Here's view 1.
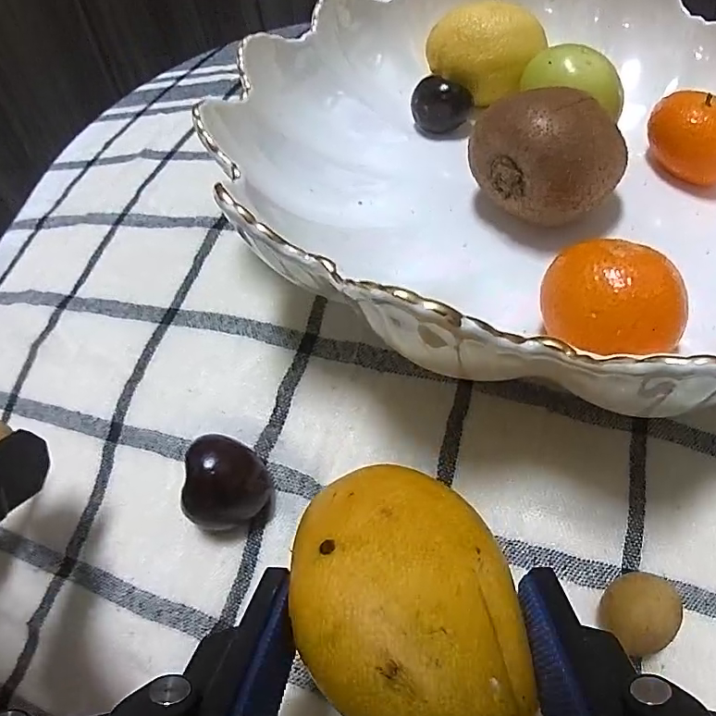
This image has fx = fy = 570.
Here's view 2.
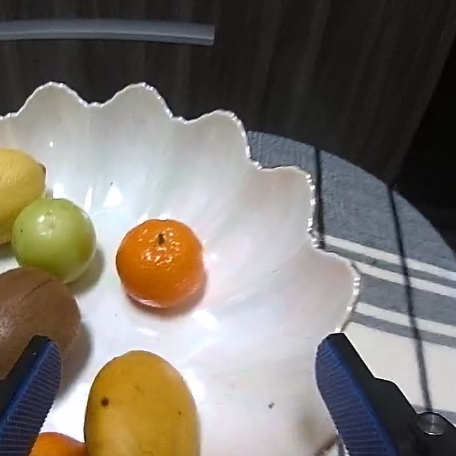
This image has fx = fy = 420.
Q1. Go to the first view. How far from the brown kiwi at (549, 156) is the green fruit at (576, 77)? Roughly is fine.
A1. 67 mm

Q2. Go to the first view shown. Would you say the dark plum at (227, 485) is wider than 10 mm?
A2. yes

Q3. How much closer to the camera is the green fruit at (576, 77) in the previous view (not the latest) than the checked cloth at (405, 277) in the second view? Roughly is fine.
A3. 57 mm

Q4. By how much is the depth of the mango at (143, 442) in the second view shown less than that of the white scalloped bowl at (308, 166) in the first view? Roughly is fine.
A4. 75 mm

